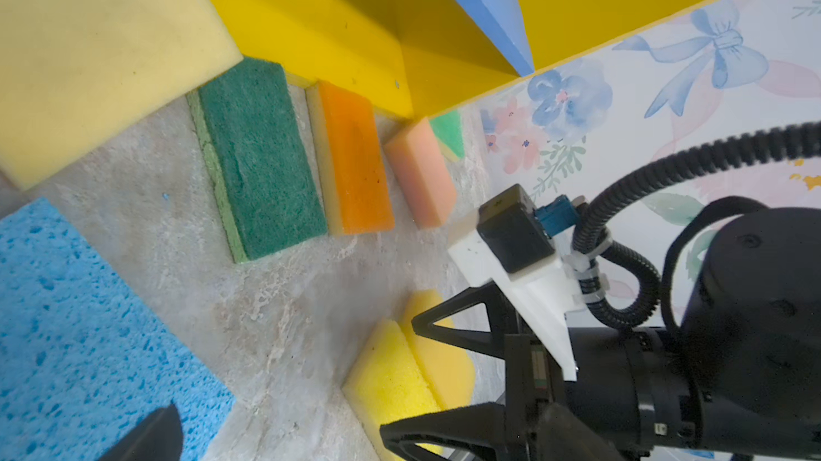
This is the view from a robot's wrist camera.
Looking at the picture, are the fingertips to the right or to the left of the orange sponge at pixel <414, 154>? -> Left
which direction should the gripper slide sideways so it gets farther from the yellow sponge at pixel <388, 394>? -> Left
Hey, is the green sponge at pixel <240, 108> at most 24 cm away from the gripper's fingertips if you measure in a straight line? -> Yes
